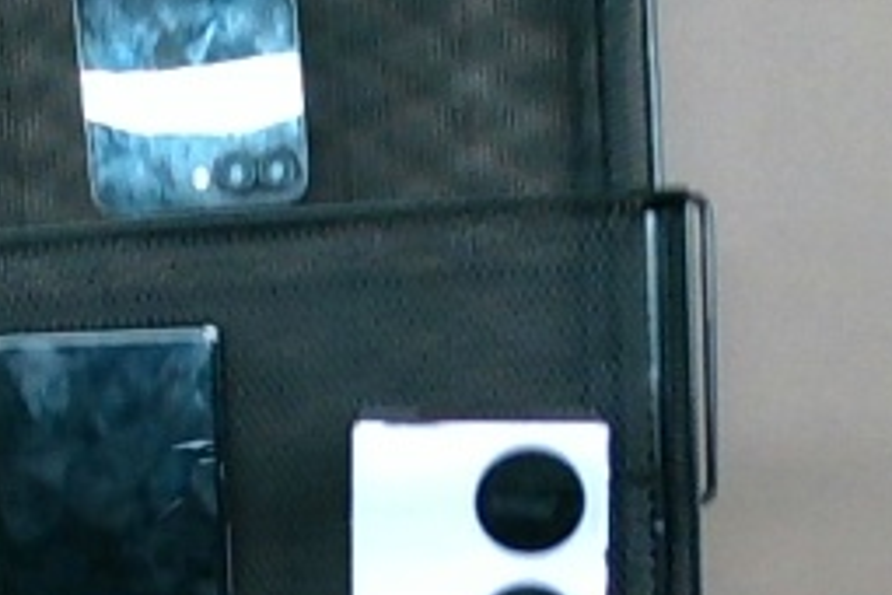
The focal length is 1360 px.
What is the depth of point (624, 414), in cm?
45.0
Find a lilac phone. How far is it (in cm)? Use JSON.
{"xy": [477, 561], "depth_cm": 39.6}
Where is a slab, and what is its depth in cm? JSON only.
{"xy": [113, 575], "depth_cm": 41.0}
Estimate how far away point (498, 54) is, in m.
0.512
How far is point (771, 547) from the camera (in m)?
0.537
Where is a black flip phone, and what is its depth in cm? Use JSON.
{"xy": [187, 78], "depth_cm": 45.1}
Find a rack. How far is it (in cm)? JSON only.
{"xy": [655, 376], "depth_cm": 40.7}
